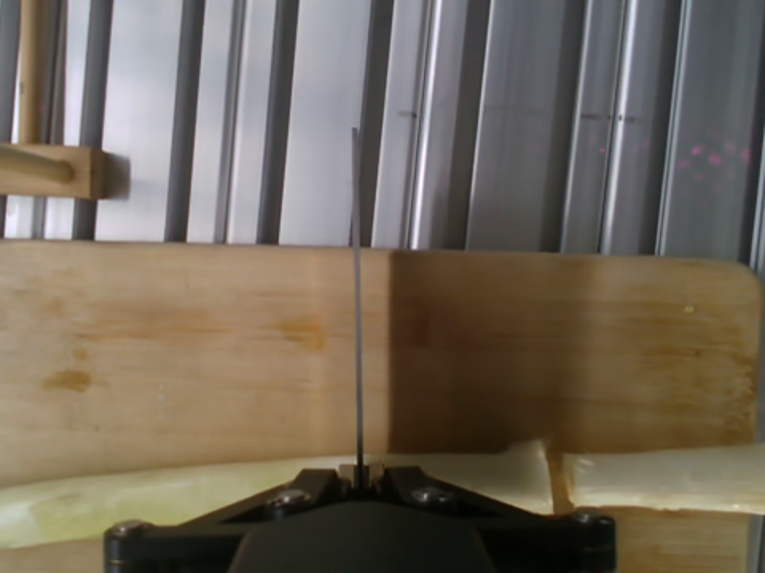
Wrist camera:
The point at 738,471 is 0.024 metres above the countertop.
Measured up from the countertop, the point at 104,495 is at 0.026 metres.
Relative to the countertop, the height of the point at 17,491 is 0.025 metres.
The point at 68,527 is 0.028 metres above the countertop.
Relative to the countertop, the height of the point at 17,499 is 0.027 metres.
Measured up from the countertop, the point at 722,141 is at 0.000 metres.
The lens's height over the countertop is 0.303 metres.
